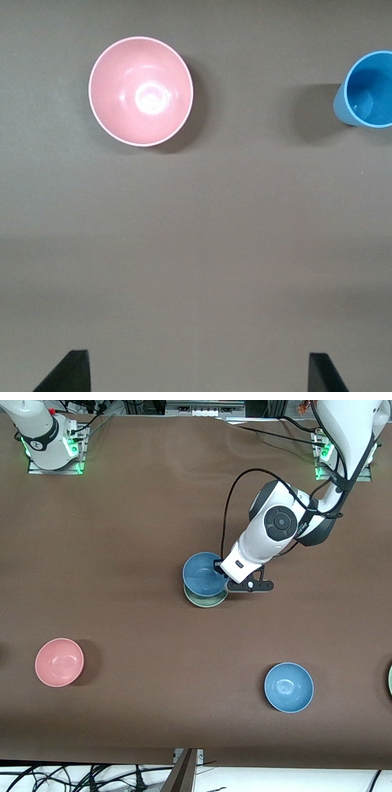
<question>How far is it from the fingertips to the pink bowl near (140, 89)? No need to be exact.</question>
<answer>The gap from the gripper tips to the pink bowl near (140, 89) is around 44 cm.</answer>
